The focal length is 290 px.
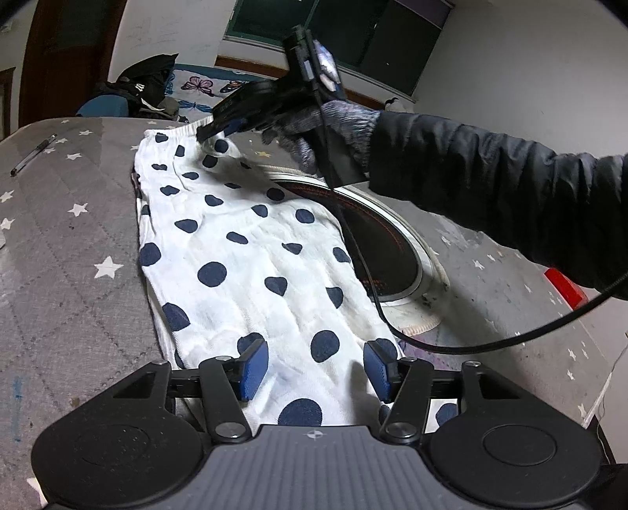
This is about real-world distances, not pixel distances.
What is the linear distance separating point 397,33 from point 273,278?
3.266 metres

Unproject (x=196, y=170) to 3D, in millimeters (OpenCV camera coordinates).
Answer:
(-140, -122, 308)

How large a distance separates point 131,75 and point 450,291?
80.53 inches

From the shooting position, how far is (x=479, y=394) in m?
0.070

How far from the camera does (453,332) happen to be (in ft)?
0.851

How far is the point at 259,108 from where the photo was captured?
27.7 cm

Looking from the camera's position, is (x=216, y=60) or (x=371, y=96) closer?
(x=216, y=60)

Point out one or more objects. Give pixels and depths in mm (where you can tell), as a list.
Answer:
- dark padded sleeve [490,195]: 213 mm
- grey star-printed table cover [70,243]: 176 mm
- round black cooktop [385,251]: 340 mm
- black cable [471,345]

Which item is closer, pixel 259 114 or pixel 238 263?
pixel 238 263

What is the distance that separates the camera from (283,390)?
0.148 m

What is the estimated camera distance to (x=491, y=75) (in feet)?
5.668

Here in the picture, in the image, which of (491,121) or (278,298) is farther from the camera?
(491,121)

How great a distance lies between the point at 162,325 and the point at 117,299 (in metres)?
0.044

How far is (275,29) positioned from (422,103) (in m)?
1.693

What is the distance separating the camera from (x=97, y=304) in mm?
152

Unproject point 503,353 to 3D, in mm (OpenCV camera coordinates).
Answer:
(208, 87, 263)

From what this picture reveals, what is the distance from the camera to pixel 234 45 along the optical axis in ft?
5.895

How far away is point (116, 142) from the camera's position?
337 millimetres
